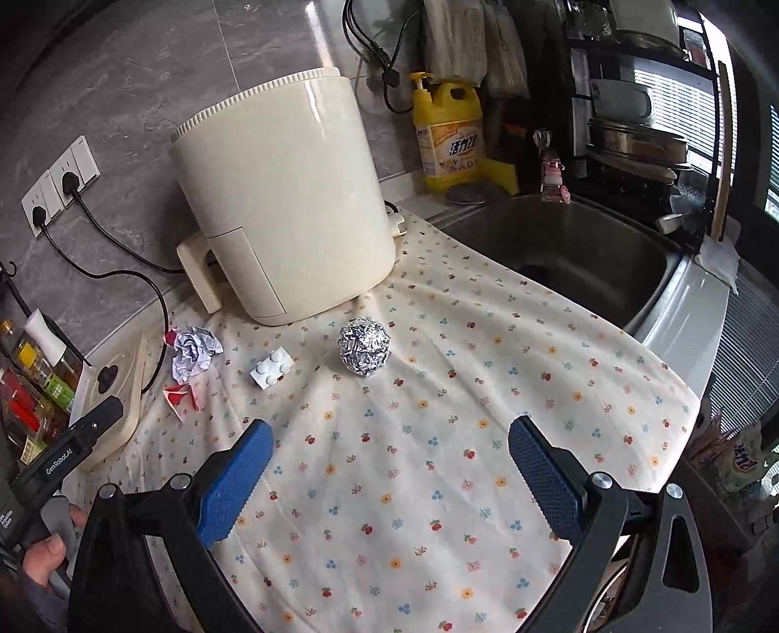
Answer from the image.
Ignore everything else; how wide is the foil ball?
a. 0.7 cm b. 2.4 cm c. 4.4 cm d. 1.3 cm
c

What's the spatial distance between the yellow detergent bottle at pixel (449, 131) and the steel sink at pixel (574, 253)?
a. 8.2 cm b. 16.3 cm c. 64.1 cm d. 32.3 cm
d

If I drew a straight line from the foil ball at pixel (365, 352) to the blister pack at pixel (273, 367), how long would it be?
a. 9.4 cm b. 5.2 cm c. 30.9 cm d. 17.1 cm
a

